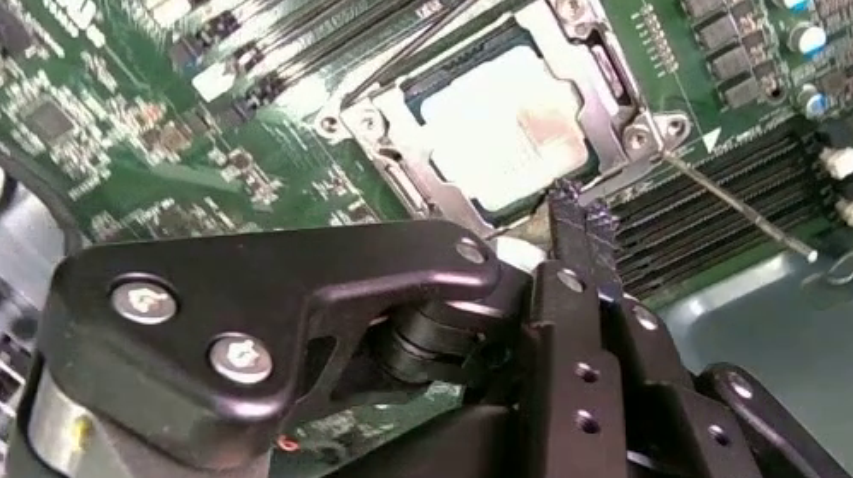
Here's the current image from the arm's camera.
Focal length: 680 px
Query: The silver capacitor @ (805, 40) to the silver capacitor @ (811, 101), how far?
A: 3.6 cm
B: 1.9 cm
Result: B: 1.9 cm
